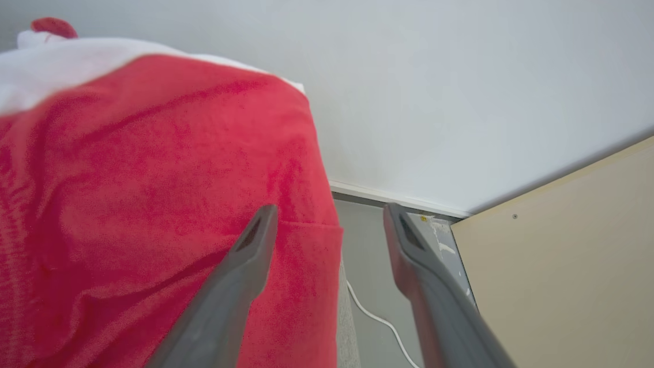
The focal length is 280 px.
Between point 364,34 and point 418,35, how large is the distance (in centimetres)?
7.1

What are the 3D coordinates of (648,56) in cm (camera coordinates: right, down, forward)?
(49.7, -20.1, 40.2)

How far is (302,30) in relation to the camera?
35.1 centimetres

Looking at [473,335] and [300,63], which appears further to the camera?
[300,63]

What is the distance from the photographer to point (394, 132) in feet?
1.65

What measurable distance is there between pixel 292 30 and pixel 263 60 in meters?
0.05

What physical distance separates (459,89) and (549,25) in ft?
0.43

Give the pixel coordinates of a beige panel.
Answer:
(593, 276)

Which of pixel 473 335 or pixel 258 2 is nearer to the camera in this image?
pixel 473 335

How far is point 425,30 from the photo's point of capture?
36.2 centimetres

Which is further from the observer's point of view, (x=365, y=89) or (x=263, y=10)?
(x=365, y=89)

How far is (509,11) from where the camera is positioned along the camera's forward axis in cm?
34.7

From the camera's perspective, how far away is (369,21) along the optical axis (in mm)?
348

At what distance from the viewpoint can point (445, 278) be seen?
0.07 meters

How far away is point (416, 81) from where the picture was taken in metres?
0.42

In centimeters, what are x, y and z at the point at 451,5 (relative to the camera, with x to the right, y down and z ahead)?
(14.8, -21.2, 34.0)

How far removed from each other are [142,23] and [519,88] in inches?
20.56

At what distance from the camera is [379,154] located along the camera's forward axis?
55.6cm

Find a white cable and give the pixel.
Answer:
[393, 328]
